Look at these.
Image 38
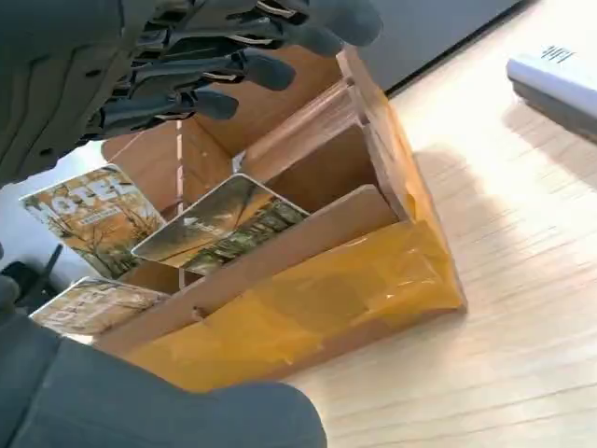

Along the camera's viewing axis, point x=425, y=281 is 6.2in out.
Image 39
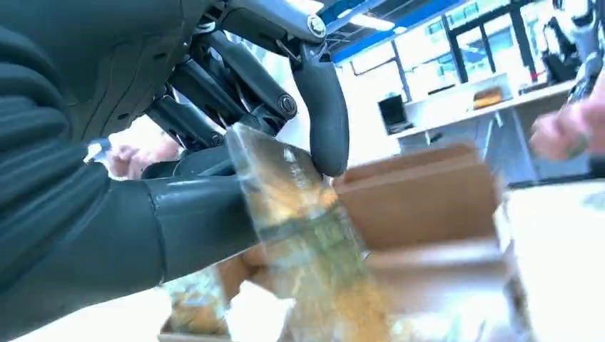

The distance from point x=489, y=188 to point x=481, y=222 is 1.1in.
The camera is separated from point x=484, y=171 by 7.9in.
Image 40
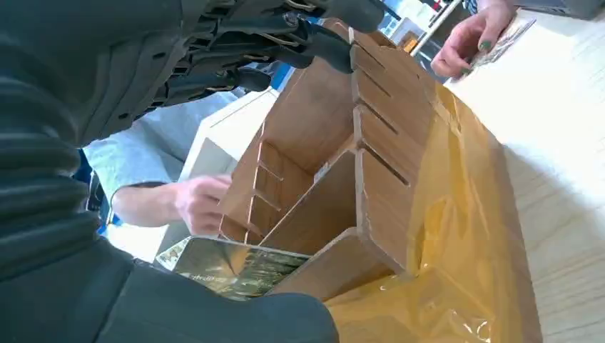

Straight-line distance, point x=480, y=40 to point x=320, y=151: 12.2in.
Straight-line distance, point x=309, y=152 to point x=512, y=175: 5.7in.
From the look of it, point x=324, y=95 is 9.0in from the camera.
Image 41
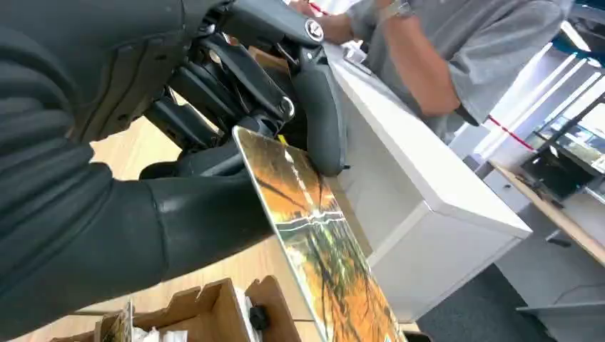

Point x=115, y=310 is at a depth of 12.2in.
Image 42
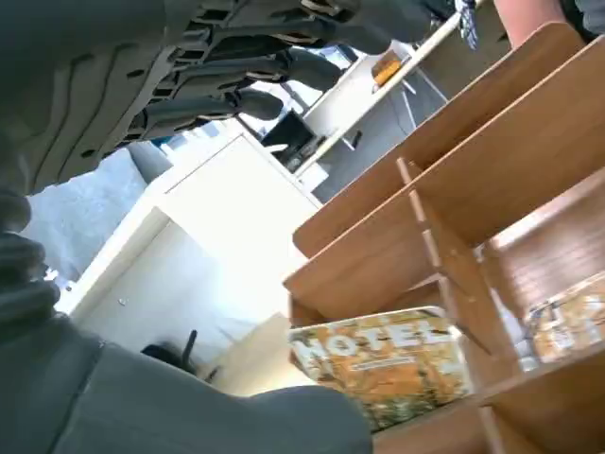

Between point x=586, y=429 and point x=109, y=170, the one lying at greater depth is point x=109, y=170.
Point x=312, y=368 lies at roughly 5.6in from the camera.
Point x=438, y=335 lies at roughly 4.7in from the camera.
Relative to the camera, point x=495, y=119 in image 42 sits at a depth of 6.8in.
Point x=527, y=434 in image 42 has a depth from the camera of 5.2in.
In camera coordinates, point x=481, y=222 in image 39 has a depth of 8.4in.
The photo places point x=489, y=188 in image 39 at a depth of 7.9in.
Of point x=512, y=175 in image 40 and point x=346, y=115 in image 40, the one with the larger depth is point x=346, y=115 in image 40.
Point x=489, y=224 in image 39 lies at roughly 8.3in from the camera.
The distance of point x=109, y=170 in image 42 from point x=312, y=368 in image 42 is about 42.7in.
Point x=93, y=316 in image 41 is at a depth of 11.7in.
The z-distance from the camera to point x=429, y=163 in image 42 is 8.6in.
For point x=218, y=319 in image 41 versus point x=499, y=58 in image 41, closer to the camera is point x=218, y=319 in image 41.
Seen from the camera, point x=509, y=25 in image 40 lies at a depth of 15.9in.
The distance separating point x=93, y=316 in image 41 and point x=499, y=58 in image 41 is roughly 31.3in.
